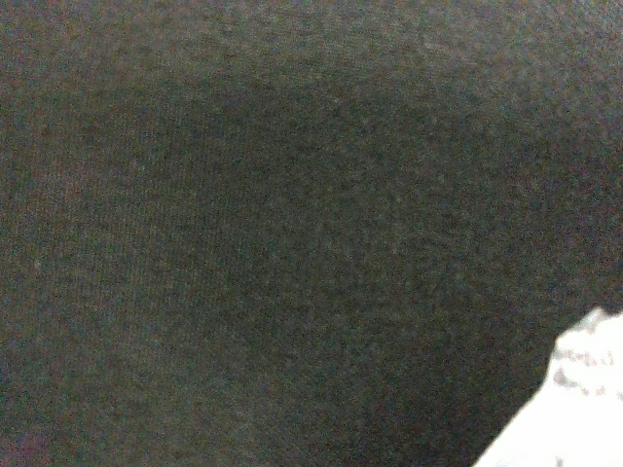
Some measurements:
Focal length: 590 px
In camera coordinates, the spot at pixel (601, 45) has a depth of 7.5 cm.
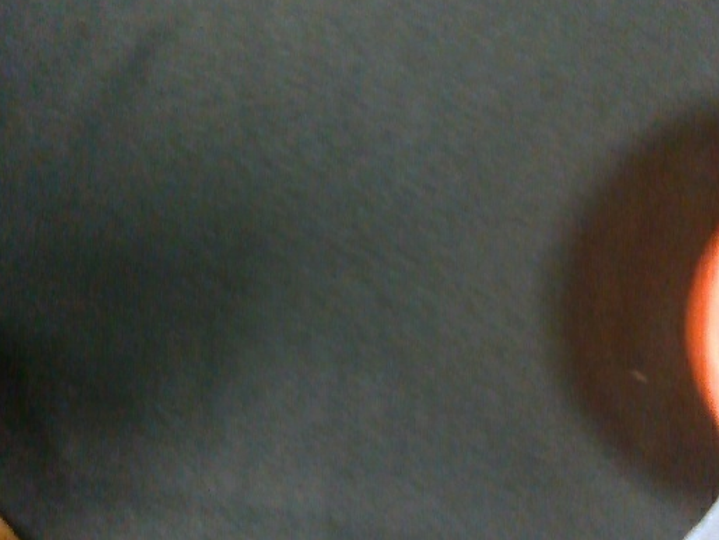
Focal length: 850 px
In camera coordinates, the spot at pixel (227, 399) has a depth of 24.5 cm.
